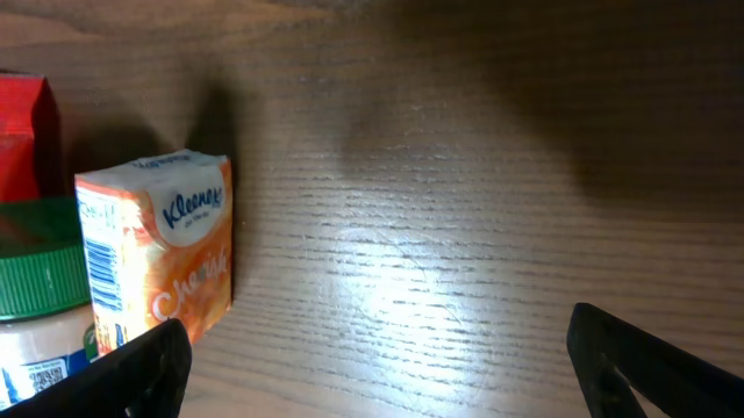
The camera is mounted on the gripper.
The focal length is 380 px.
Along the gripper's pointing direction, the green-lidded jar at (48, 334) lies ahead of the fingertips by 1 inch.
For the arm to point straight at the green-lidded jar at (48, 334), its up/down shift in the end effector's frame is 1 inch down.
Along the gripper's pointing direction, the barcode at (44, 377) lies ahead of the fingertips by 1 inch.
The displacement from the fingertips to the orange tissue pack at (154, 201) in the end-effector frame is 3 inches left, 1 inch up and 1 inch forward.
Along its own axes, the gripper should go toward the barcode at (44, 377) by 5 inches left and 2 inches down.
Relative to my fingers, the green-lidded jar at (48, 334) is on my left.
